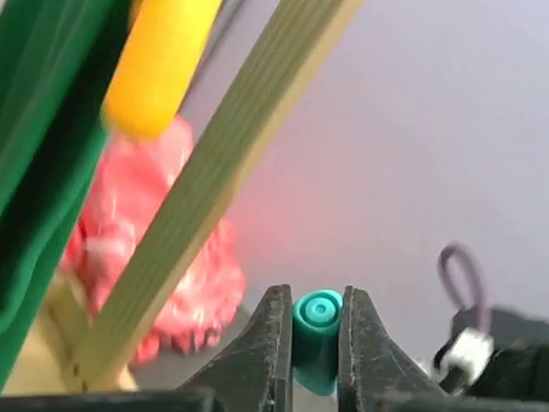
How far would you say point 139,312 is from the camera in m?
0.458

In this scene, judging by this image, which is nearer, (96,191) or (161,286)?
(161,286)

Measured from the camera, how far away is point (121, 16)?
175 millimetres

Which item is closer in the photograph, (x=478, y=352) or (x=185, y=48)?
(x=185, y=48)

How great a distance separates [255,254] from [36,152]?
65.3cm

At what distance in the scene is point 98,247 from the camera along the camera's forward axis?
0.559 m

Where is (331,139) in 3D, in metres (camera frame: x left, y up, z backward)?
(-0.078, 0.089, -0.763)

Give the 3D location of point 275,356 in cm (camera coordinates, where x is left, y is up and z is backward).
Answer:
(0.0, -2.6, -9.6)

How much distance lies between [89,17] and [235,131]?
0.745 feet

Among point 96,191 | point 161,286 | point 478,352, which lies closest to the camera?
point 478,352

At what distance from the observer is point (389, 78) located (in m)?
0.716

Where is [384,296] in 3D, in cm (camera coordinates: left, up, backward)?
(-15.2, -12.4, -75.6)

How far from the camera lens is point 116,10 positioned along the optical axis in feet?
0.571

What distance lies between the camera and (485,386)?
0.321 meters

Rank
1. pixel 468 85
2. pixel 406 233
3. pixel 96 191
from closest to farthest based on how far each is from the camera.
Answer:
1. pixel 96 191
2. pixel 468 85
3. pixel 406 233

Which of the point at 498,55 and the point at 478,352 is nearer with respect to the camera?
the point at 478,352

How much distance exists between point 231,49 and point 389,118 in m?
0.252

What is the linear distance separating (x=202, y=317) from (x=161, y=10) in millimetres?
525

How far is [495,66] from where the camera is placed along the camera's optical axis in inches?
25.79

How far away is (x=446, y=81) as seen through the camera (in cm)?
68.3

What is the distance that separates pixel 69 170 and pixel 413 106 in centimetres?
57.5

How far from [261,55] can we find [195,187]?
0.352 ft

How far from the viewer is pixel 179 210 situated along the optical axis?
434mm
